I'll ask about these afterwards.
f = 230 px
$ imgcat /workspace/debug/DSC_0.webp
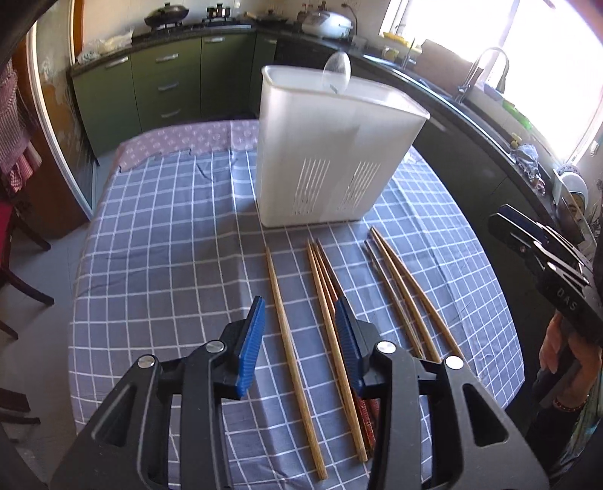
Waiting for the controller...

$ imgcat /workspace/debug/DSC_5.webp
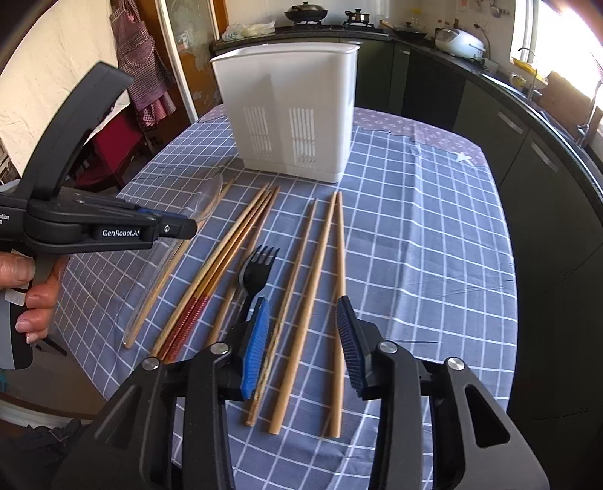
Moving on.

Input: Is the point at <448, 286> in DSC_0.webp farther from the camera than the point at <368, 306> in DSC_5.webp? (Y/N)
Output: Y
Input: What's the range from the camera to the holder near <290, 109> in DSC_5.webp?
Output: 19.8 centimeters
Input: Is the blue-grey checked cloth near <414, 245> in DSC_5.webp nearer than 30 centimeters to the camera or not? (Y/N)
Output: Y
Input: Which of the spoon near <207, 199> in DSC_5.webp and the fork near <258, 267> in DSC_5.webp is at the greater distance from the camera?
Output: the spoon
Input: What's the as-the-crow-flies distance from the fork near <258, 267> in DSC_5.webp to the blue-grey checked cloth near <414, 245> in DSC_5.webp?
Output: 15.4 centimeters
